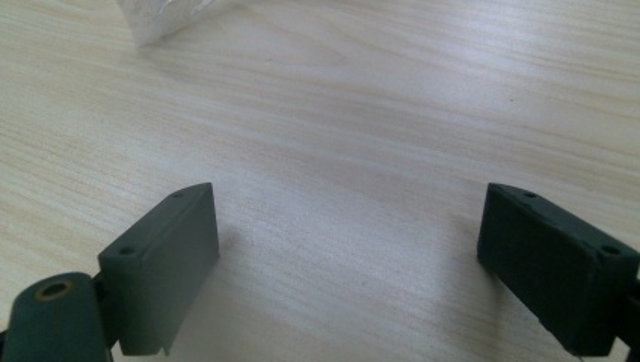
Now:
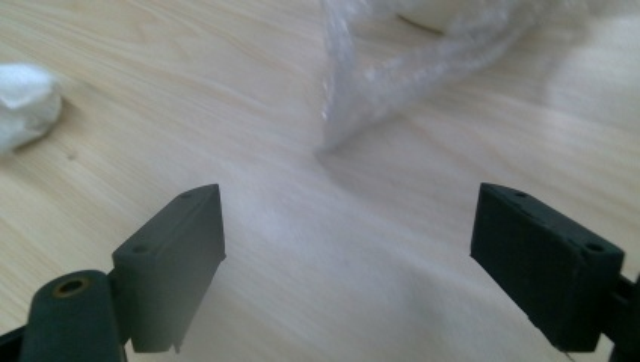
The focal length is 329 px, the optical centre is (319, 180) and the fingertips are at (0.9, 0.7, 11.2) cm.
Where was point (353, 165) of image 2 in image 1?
[184, 54]
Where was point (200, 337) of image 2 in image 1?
out of view
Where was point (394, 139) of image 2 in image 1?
[229, 26]
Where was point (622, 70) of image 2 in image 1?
out of view
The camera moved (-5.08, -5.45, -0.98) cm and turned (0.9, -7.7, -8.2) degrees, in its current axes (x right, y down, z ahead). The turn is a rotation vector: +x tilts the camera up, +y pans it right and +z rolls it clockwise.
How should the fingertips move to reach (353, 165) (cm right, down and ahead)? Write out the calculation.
Same point in image 1: (184, 54)
Lens distortion: small
Without the rotation = (184, 54) rotated by (-0.9, 7.7, 8.2) degrees = (251, 51)
Disparity in y = 51 − 165 = -114 px
Pixels from centre = 51 − 180 = -129 px
Depth = (focal length × move down − pixels from centre × move ahead) ÷ disparity = (329 × (-5.45) − (-129) × (-0.98)) ÷ (-114) = (-1793.05 − 126.42) ÷ (-114) = -1919.47 ÷ (-114) = 16.8 cm
Right of the camera = (x − centre x) × depth ÷ focal length = (353 − 319) × 16.8 ÷ 329 = 1.7 cm
Down from the camera = (y − centre y) × depth ÷ focal length = (165 − 180) × 16.8 ÷ 329 = -0.8 cm
From the fingertips = (right, down, depth) − fingertips = (1.7, -0.8, 16.8) − (0.9, 0.7, 11.2) = (0.8, -1.5, 5.6) cm
Between the fingers? no
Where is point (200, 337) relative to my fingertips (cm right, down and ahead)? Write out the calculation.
Same point in image 1: out of view, so can't triangulate
Depth ≈ 13.0 cm
Right of the camera = (x − centre x) × depth ÷ focal length = (200 − 319) × 13.0 ÷ 329 = -4.7 cm
Down from the camera = (y − centre y) × depth ÷ focal length = (337 − 180) × 13.0 ÷ 329 = 6.2 cm
From the fingertips = (right, down, depth) − fingertips = (-4.7, 6.2, 13.0) − (0.9, 0.7, 11.2) = (-5.6, 5.5, 1.8) cm
Between the fingers? no
